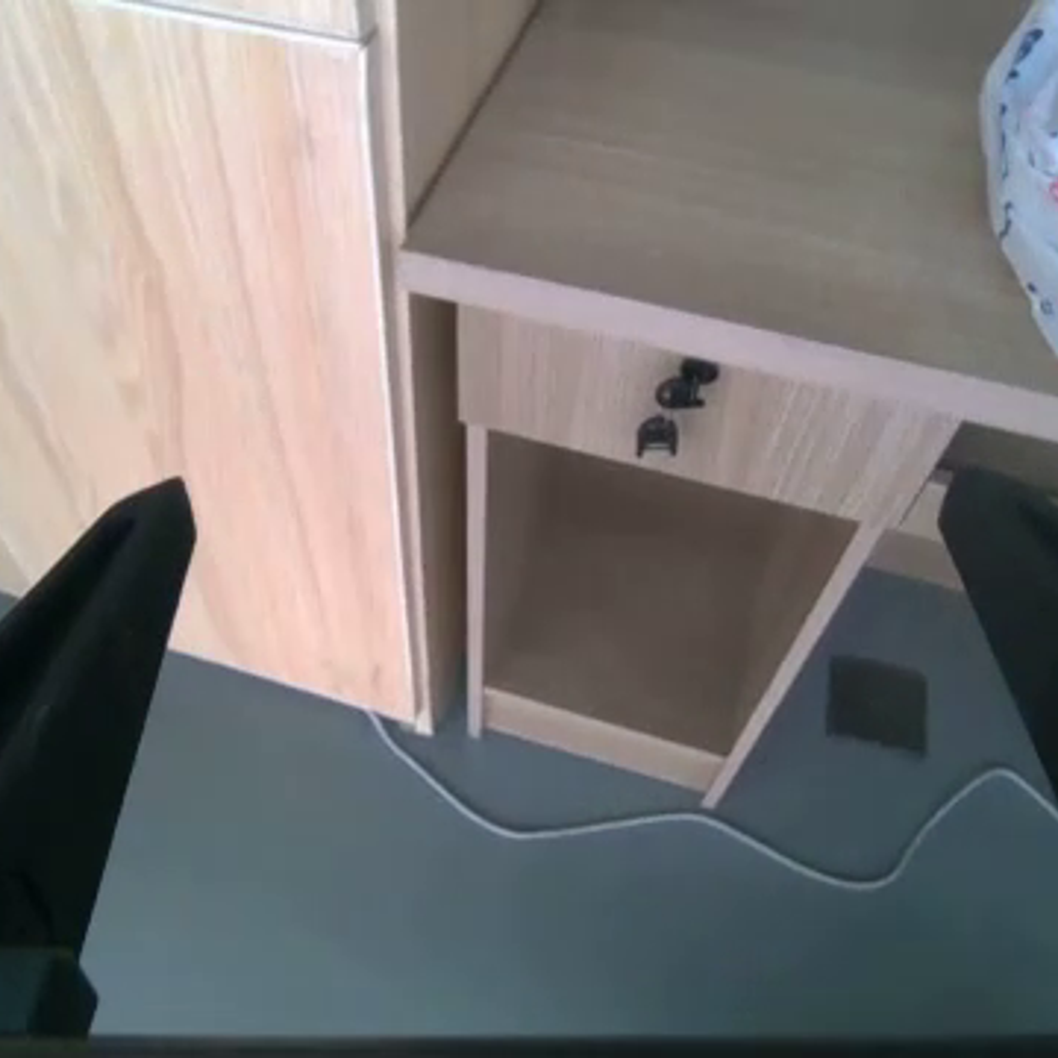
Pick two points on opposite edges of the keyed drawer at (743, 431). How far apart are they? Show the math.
Physical size ≈ 28.3 cm
Endpoints: (460, 368), (927, 473)
Size in the image = √((927 − 460)² + (473 − 368)²) = 479 px
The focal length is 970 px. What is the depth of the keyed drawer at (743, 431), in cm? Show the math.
Depth = focal length × physical size / size in the image = 970 × 28.3 / 479 = 57.3 cm
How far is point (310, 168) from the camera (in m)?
0.504
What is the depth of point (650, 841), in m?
1.024
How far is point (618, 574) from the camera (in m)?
1.069
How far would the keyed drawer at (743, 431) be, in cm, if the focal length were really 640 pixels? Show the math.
Depth = focal length × physical size / size in the image = 640 × 28.3 / 479 = 37.8 cm
